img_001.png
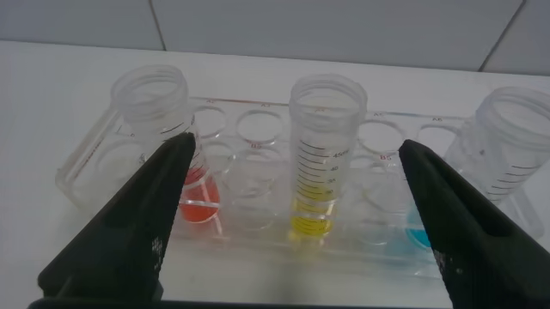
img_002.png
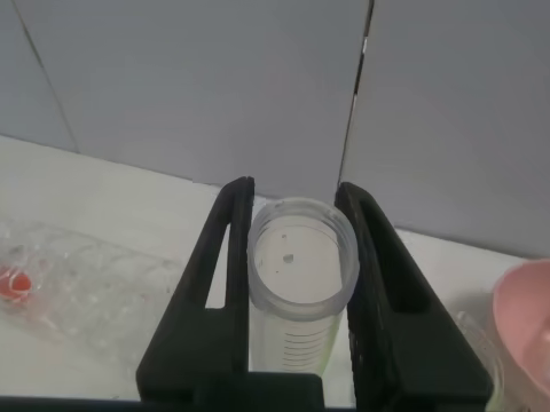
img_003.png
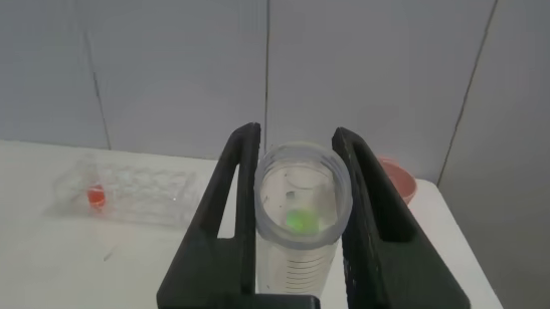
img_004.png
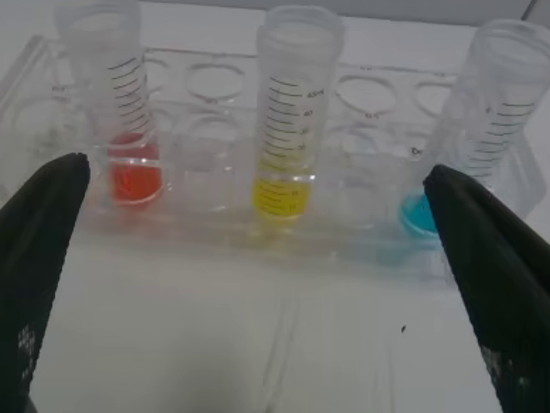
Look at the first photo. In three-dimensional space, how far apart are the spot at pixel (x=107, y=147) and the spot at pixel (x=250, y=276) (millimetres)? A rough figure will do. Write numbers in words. One hundred seventy-eight millimetres.
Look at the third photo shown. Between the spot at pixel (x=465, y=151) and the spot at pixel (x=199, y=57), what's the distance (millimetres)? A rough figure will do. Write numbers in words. Five hundred ninety-nine millimetres.
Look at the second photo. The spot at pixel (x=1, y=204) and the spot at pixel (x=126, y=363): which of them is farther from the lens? The spot at pixel (x=1, y=204).
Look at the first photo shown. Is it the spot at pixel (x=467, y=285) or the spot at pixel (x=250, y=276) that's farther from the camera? The spot at pixel (x=250, y=276).
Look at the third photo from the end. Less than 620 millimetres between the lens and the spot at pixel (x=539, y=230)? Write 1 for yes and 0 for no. 1
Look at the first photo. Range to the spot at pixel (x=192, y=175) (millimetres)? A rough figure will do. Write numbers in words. One hundred forty-five millimetres.
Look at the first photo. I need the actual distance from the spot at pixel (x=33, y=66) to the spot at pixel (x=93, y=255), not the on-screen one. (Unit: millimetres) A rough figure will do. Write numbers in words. Four hundred eight millimetres.
